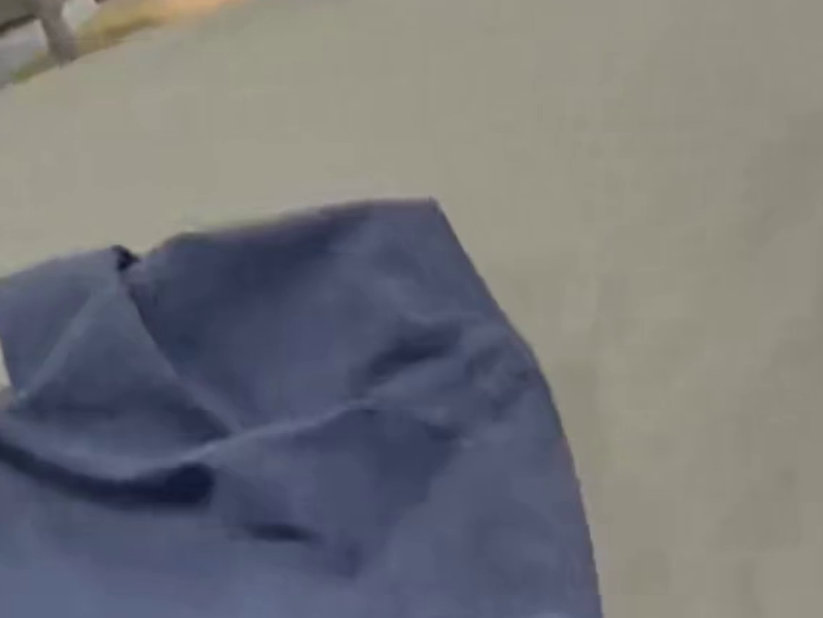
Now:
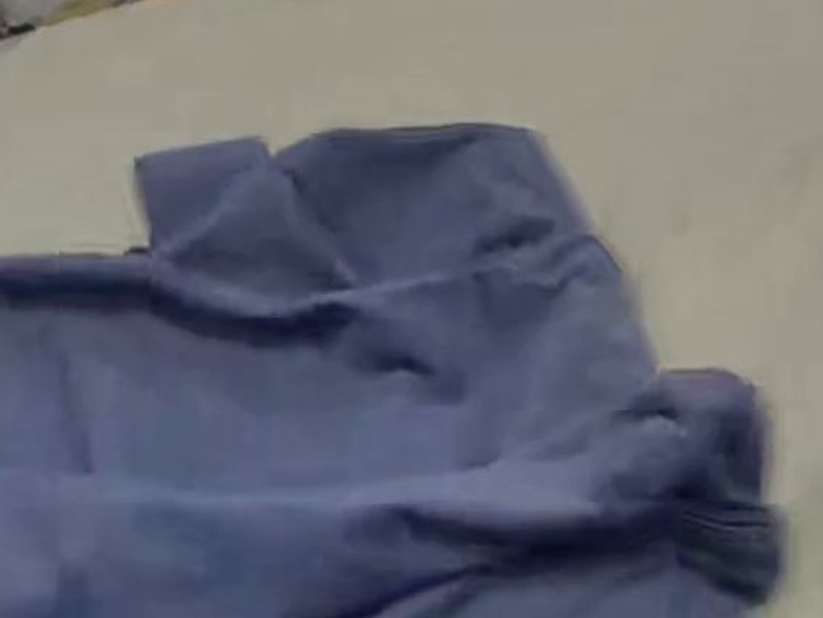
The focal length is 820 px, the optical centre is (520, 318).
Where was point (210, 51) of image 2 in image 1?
[125, 116]
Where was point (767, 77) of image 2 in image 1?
[725, 85]
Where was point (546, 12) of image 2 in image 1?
[474, 33]
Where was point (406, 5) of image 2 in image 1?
[326, 41]
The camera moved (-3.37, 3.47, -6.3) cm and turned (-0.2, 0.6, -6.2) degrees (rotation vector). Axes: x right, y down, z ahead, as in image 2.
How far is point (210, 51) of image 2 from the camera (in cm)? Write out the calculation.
Same point in image 1: (125, 116)
Lens distortion: too large to triangulate
Depth by eye ≈ 65.4 cm
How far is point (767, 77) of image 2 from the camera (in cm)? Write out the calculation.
Same point in image 1: (725, 85)
Lens distortion: too large to triangulate
Depth by eye ≈ 42.7 cm
